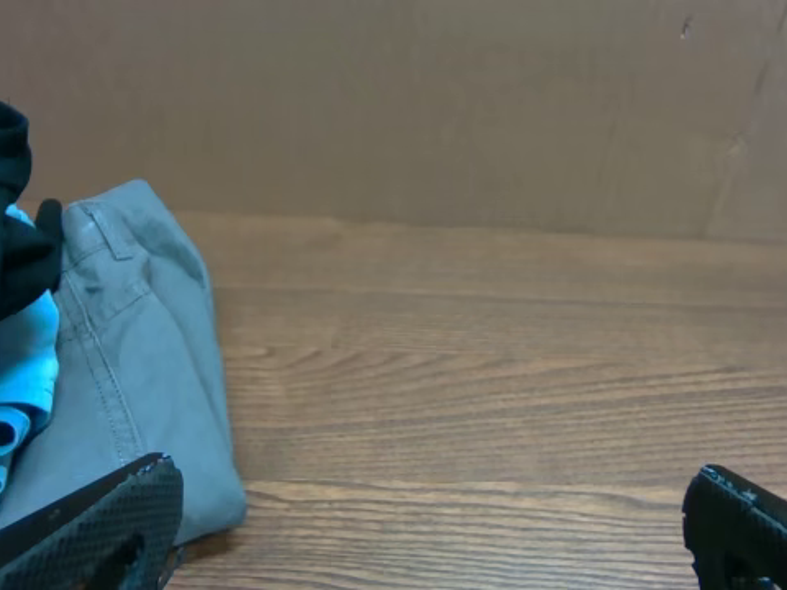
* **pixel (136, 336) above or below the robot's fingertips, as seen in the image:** above
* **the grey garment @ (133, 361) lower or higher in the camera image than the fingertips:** higher
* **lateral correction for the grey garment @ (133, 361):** left
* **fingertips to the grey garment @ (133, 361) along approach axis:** 16 cm
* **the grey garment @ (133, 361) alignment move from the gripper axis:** 15 cm to the left, 8 cm down
